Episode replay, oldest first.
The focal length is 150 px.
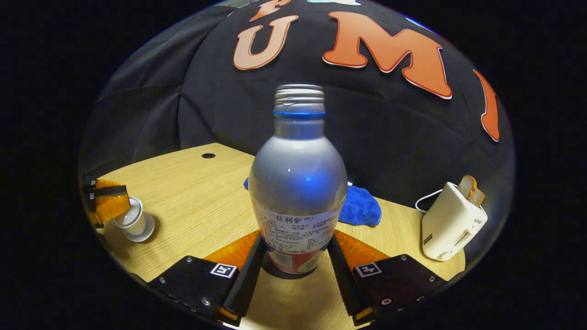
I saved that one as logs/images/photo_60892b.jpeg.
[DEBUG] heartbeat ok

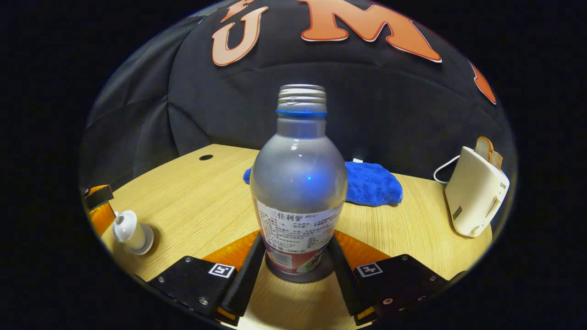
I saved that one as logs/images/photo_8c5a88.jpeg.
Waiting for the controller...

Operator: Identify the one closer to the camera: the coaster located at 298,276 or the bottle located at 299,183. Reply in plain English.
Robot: The bottle is in front.
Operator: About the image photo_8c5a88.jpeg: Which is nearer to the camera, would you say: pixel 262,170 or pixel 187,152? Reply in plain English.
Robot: Closer: pixel 262,170
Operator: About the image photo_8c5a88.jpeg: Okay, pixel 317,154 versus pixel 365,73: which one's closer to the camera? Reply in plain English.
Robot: Pixel 317,154 is closer.
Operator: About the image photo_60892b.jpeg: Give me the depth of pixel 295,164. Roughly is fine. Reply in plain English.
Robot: I'd estimate 3 in.
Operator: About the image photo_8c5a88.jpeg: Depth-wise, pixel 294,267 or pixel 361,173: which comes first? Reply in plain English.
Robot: Going with pixel 294,267.
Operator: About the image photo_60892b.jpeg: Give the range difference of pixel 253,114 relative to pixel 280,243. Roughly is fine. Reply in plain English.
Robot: by 15 in
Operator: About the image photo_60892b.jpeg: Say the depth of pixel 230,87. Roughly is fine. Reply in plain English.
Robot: That's 18 in.
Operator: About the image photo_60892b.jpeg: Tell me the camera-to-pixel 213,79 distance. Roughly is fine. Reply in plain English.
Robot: Around 18 in.
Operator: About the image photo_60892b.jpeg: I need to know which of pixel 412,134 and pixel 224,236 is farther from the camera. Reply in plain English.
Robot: Looks like pixel 412,134.
